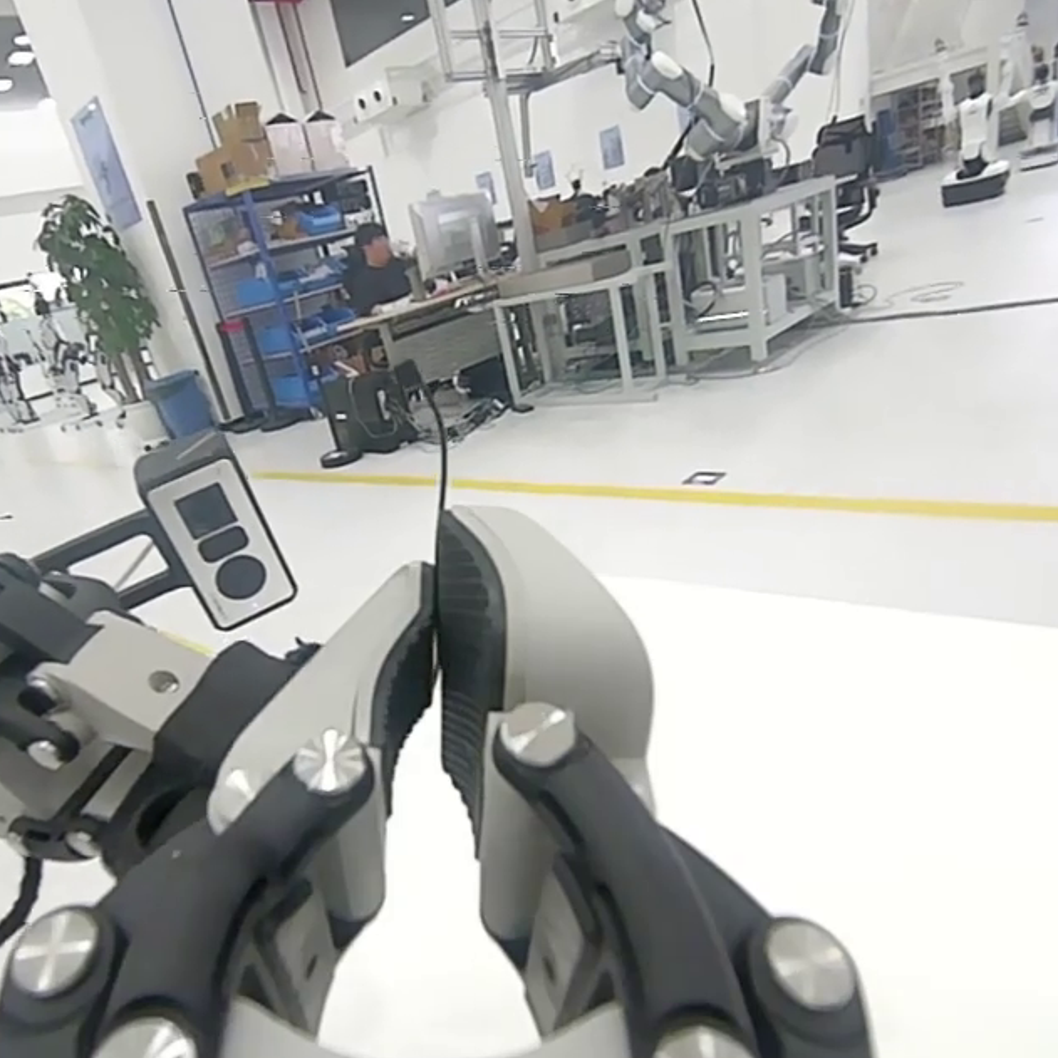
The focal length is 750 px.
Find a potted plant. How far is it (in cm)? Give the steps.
Location: (79, 247)
Edges: (55, 202), (143, 359)
Apparent size = √((143 − 55)² + (359 − 202)²) = 180 px
True size ≈ 123.5 cm
Depth = focal length × true size ÷ apparent size = 750 × 123.5 ÷ 180 = 514.6 cm
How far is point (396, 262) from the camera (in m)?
4.593
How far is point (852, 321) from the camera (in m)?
4.148
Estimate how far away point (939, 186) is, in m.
5.756
